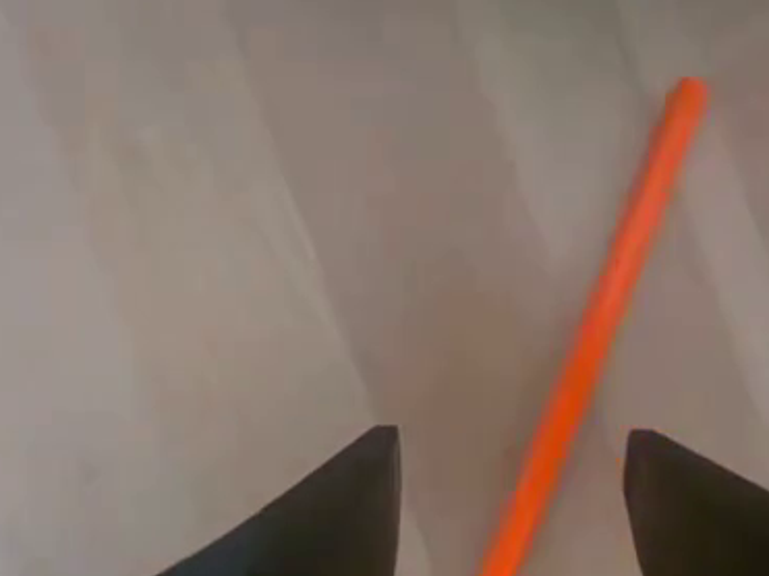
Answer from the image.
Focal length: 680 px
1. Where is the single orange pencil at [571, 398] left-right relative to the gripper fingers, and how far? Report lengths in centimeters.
Right by 1.5 cm
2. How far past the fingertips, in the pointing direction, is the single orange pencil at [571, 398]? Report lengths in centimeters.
3.8 cm
